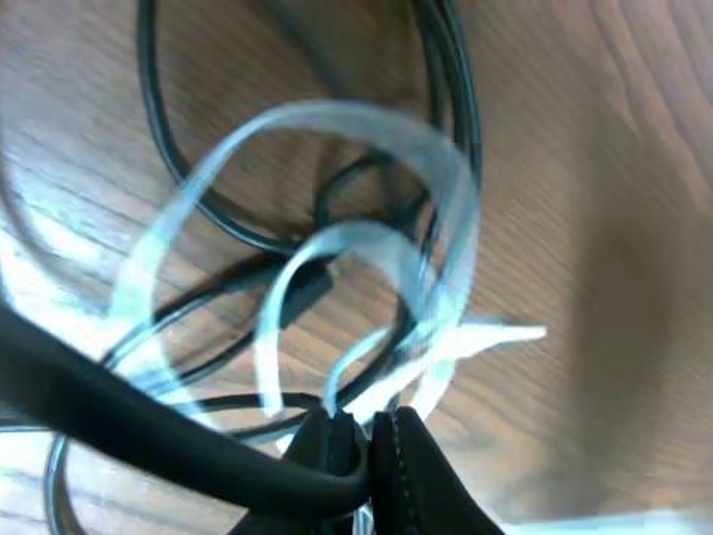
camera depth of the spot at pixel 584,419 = 30.6 centimeters.
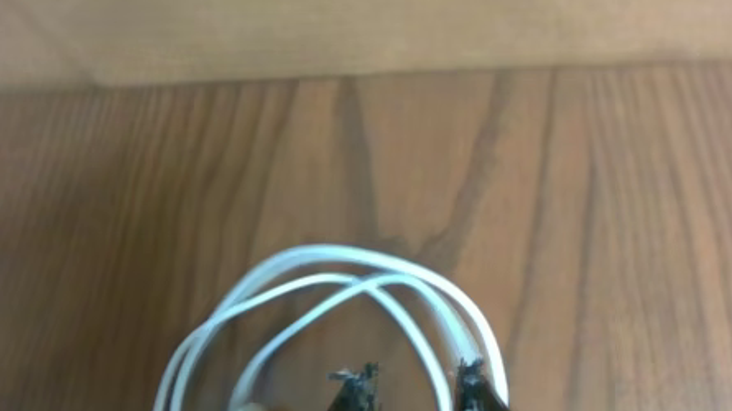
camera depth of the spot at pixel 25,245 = 22.6 centimeters.
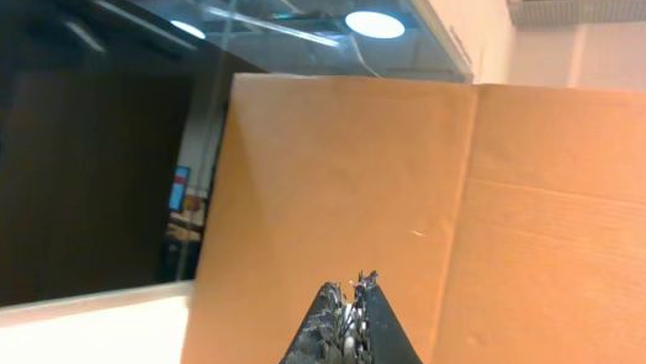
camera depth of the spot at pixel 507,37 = 264.8 centimeters.
